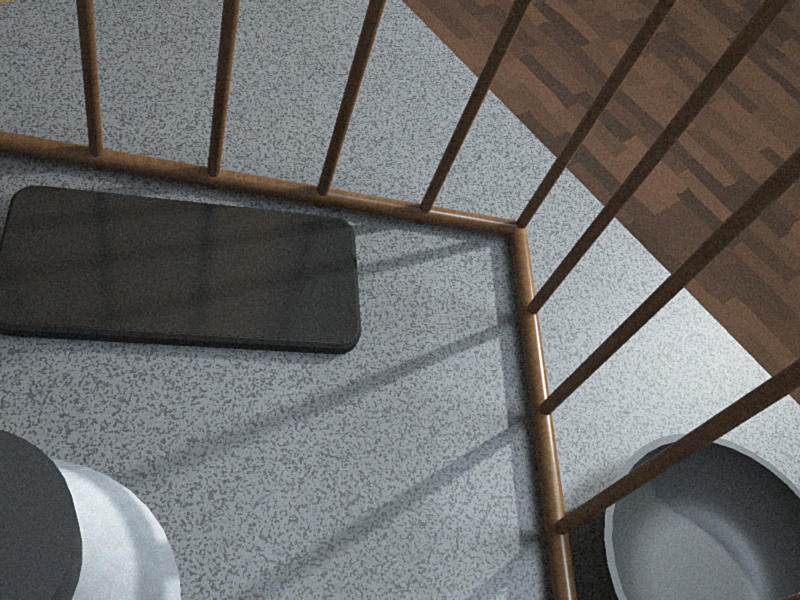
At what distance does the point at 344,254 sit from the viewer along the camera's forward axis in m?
0.33

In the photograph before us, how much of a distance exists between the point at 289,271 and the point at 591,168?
1.36 meters

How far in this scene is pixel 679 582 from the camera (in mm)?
293

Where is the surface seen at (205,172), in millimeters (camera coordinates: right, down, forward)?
(-85, -56, 330)

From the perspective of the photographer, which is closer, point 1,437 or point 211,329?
point 1,437

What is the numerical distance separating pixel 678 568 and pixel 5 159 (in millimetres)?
322

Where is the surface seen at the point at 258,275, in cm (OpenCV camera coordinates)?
(-5.8, -1.0, 31.1)

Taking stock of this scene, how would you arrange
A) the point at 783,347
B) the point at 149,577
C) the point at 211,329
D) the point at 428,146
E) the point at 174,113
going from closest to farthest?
1. the point at 149,577
2. the point at 211,329
3. the point at 174,113
4. the point at 428,146
5. the point at 783,347

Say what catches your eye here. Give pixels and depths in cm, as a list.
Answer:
- phone [176, 273]: 30.0 cm

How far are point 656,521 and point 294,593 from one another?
0.487 feet

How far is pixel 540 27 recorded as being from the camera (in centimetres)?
179.7

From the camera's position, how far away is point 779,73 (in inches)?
78.22

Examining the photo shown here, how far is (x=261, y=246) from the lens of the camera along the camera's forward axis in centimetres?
31.9

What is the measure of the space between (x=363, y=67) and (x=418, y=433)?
144 millimetres

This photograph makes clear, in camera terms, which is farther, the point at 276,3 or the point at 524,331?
the point at 276,3

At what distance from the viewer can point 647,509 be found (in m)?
0.30

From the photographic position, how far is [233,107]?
0.37 meters

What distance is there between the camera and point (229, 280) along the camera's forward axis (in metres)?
0.30
